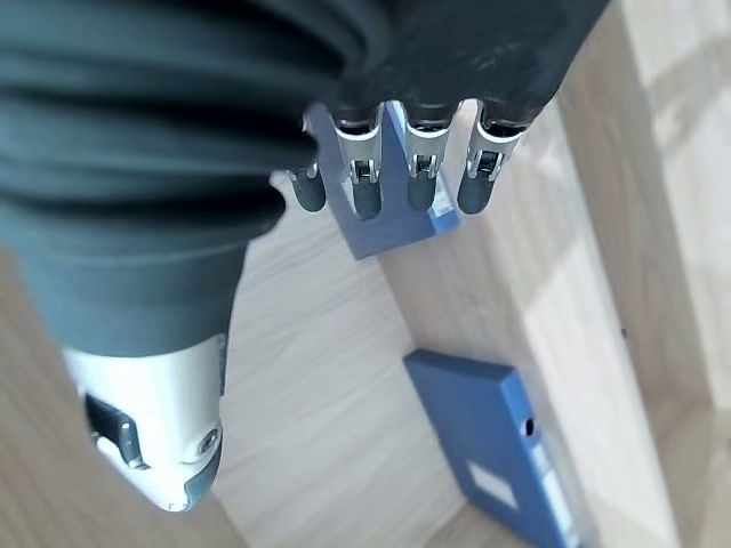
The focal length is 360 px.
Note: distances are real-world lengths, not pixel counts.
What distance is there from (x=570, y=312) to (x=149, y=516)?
0.428m

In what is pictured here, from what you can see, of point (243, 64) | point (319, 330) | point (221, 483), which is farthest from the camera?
point (319, 330)

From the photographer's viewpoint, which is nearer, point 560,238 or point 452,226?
point 560,238

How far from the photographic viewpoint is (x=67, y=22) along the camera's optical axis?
36mm

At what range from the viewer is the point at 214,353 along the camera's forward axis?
0.069m

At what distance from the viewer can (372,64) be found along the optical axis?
68 mm

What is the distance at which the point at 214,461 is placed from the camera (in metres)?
0.082

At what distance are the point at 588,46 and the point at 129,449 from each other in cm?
75.7

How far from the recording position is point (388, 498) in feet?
1.993

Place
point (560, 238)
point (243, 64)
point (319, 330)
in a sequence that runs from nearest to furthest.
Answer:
point (243, 64)
point (560, 238)
point (319, 330)

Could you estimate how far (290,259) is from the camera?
21.67 inches

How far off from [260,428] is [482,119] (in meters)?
0.494

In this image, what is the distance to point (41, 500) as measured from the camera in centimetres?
26.4

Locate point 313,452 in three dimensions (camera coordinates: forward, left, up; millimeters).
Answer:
(548, 56, -241)

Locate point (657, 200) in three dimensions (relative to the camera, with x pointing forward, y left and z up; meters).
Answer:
(0.579, -0.491, 0.150)

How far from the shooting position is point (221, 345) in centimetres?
7.1

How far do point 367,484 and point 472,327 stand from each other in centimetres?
31.4

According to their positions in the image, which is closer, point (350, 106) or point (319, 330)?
point (350, 106)

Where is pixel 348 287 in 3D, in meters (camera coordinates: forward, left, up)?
(0.591, 0.002, 0.010)

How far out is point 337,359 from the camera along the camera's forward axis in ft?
1.889

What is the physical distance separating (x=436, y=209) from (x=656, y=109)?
16.54 inches
